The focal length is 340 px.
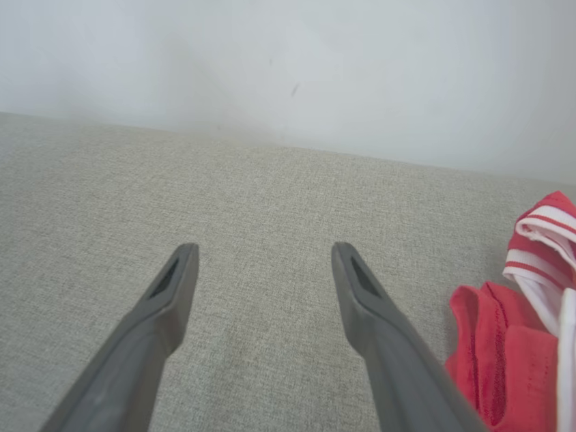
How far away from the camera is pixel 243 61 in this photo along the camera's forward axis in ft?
1.39

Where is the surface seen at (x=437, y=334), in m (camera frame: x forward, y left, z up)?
(0.172, -0.075, -0.060)

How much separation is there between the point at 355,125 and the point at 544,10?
215 mm

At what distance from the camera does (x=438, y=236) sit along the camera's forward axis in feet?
0.74

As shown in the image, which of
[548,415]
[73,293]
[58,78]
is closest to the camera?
[548,415]

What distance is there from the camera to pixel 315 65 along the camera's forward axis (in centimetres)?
40.5

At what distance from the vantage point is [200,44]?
42.2 centimetres

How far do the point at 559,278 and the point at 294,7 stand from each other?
0.36m

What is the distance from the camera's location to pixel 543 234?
0.16 m

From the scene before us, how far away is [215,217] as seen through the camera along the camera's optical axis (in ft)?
0.76

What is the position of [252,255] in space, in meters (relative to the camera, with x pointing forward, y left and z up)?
(0.206, 0.022, -0.024)

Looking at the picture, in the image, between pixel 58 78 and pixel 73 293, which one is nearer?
pixel 73 293

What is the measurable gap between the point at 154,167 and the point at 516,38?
1.227 ft

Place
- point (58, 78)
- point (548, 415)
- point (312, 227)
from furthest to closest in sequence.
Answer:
1. point (58, 78)
2. point (312, 227)
3. point (548, 415)

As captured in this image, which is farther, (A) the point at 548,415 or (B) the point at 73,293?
(B) the point at 73,293

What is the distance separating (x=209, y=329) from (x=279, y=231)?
7.9 cm

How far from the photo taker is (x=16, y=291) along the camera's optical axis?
18.0cm

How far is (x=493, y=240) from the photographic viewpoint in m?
0.23

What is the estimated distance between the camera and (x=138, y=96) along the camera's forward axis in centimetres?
49.7

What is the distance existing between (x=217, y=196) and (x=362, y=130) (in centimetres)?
26.5

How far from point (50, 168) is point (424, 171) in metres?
0.32

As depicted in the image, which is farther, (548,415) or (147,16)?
(147,16)

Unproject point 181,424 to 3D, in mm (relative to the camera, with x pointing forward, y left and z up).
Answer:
(137, 45, -87)
